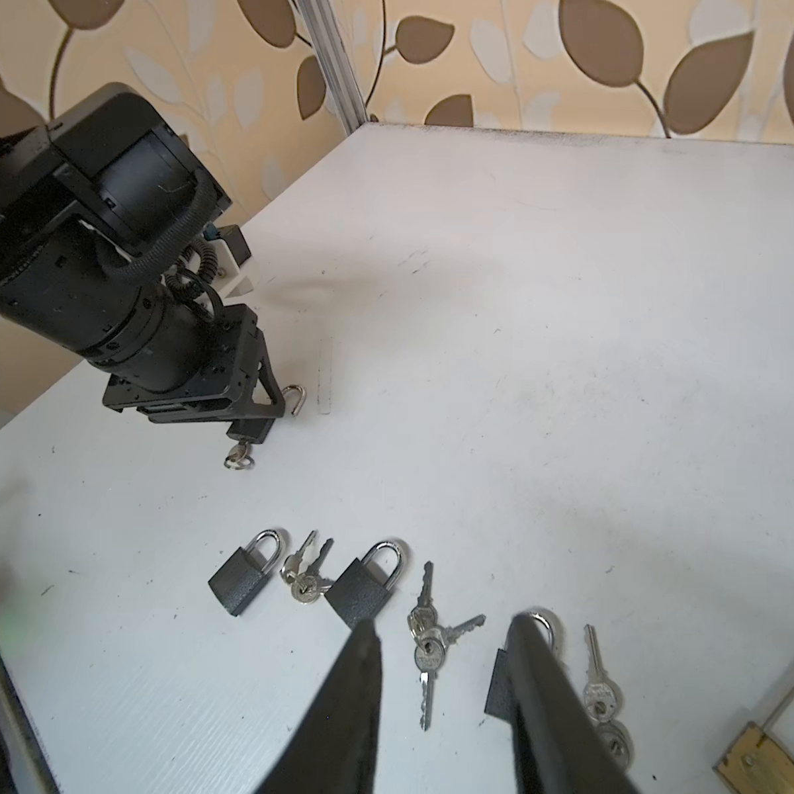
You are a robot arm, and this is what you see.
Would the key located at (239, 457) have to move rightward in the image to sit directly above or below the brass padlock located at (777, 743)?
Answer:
Yes
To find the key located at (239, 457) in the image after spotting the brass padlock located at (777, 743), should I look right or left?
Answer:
Left
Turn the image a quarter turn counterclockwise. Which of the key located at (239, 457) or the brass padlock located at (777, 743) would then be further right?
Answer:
The brass padlock
